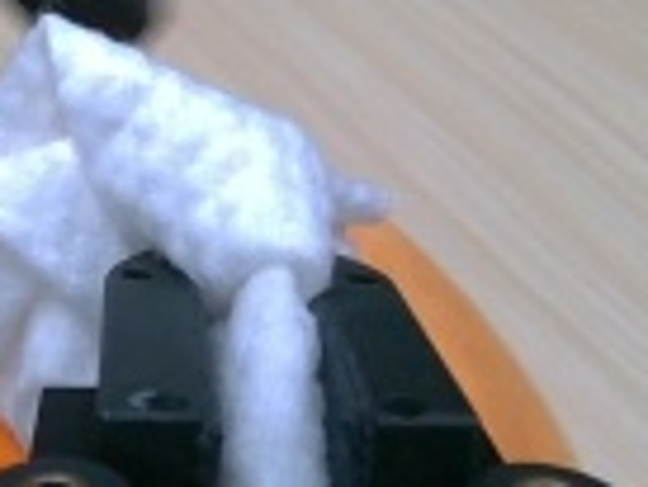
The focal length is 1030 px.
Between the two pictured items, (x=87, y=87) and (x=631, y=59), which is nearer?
(x=87, y=87)

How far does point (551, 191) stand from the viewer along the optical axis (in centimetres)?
32.3

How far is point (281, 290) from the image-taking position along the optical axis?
9.3cm

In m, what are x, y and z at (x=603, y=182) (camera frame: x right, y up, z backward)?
(0.082, 0.019, -0.333)

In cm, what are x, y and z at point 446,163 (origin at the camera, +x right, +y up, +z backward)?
(3.5, 2.4, -32.2)

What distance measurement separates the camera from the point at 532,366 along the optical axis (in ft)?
0.89

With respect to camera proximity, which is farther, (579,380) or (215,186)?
(579,380)

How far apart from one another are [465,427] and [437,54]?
29.8 cm

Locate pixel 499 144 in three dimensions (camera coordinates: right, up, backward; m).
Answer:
(0.052, 0.031, -0.334)

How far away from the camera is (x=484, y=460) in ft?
0.25

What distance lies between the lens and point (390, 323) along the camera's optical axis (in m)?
0.09

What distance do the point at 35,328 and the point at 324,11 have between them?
0.28 m

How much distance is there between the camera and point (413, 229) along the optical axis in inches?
11.72

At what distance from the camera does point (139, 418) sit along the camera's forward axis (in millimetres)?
71

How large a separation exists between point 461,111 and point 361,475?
0.903 ft

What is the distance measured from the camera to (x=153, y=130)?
0.10 m

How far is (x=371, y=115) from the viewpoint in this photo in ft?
1.08

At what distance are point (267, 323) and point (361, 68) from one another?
0.27 m

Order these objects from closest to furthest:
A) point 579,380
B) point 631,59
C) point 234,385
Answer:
point 234,385
point 579,380
point 631,59

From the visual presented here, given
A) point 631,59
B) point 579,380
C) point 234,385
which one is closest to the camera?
point 234,385

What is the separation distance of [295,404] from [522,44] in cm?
31.2

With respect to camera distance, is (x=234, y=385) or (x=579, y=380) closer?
(x=234, y=385)

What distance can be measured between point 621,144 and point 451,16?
7.7 cm
